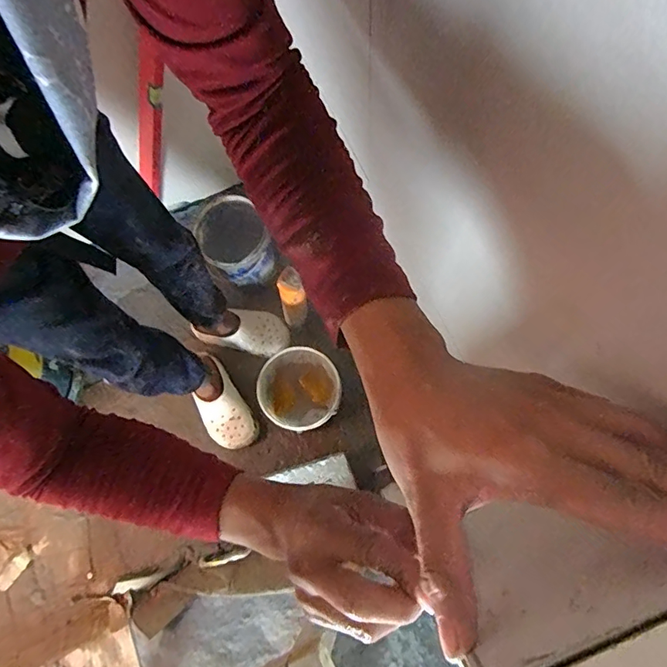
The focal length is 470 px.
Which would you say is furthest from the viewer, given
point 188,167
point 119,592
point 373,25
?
point 188,167

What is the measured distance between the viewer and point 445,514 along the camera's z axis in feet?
0.67

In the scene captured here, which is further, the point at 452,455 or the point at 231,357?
the point at 231,357

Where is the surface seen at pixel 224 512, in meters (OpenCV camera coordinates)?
(-0.084, 0.138, 0.358)

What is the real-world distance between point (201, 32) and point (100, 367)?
0.54 m

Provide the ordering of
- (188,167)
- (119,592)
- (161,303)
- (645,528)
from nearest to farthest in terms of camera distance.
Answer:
(645,528) → (119,592) → (188,167) → (161,303)

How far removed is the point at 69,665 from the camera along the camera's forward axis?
2.937 feet

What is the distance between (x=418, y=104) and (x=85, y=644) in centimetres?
110.8

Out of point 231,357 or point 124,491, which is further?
point 231,357

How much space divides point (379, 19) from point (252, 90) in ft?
0.44

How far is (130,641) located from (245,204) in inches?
36.12

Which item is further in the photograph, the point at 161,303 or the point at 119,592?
the point at 161,303

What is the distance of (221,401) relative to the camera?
1.03 meters

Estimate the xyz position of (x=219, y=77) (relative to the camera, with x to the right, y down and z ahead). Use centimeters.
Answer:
(-6.9, -15.5, 28.3)

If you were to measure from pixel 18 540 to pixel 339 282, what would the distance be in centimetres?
109.5

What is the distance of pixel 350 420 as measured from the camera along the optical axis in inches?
39.47

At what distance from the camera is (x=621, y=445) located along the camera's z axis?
192mm

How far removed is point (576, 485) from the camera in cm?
17.9

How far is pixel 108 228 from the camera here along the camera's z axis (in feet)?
2.18

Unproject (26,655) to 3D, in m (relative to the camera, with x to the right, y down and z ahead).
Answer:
(-0.606, 0.636, 0.921)

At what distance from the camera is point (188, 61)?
0.913 feet

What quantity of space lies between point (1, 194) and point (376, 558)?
0.26 meters

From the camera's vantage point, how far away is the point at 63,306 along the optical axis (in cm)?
63.4
